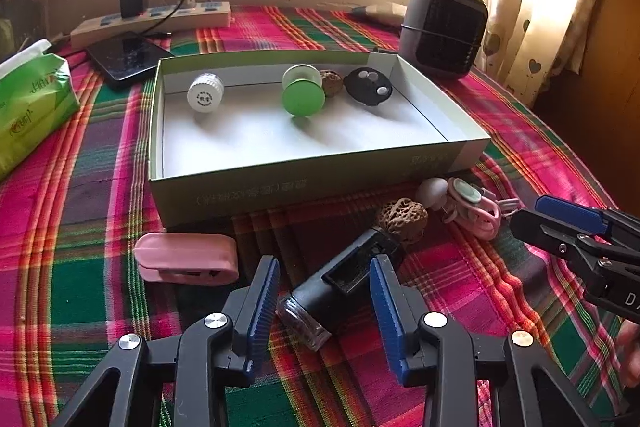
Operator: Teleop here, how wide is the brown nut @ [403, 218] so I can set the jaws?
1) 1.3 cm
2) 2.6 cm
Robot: 2
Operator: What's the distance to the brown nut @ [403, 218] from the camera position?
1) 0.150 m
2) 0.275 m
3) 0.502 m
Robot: 1
